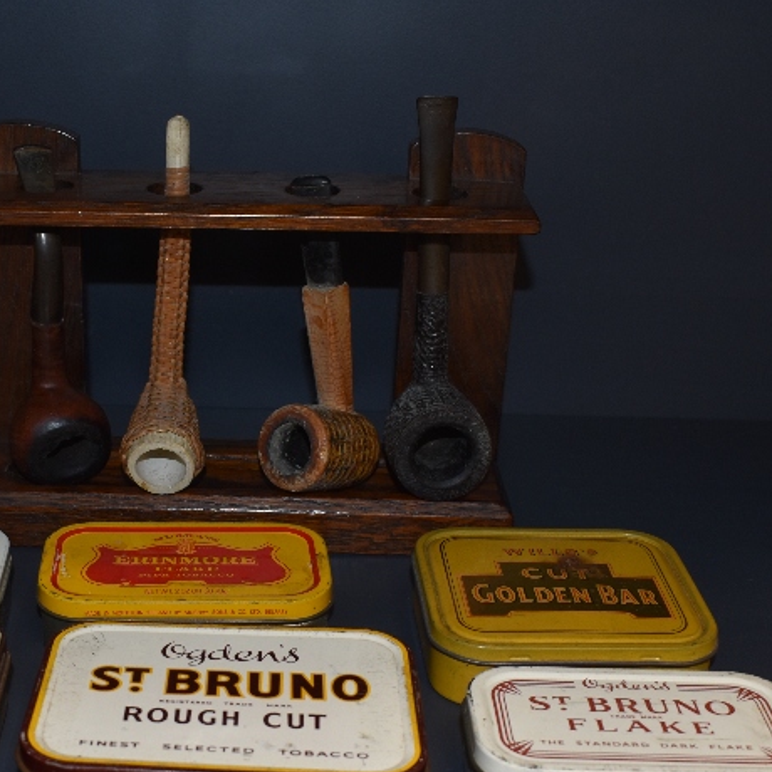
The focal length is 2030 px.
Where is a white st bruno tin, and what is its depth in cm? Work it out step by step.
Pixel: (232, 734)
Endpoints: (31, 714), (423, 751)
Span in pixels = √((423 − 31)² + (751 − 714)²) = 394 px
True span ≈ 12.5 cm
Distance = focal length × true span / span in pixels = 2030 × 12.5 / 394 = 64.4 cm
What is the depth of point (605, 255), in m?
0.913
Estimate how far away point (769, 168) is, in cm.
88.8
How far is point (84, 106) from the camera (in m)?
0.875
